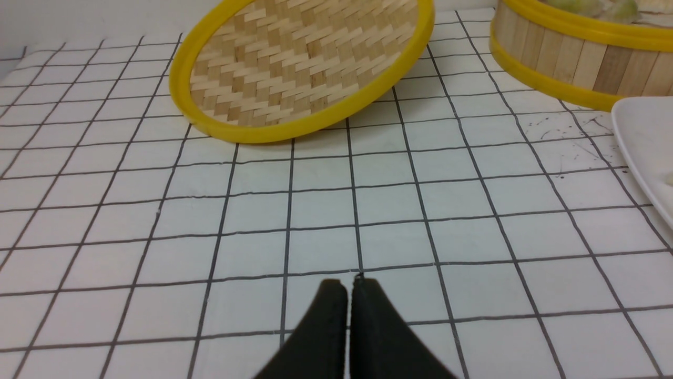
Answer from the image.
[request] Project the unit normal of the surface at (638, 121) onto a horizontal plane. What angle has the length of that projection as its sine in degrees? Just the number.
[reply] 36
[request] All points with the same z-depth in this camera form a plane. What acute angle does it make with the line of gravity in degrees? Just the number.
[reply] 42
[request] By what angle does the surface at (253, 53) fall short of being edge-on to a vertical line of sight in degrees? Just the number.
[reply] 75
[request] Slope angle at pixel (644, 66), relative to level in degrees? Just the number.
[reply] 84
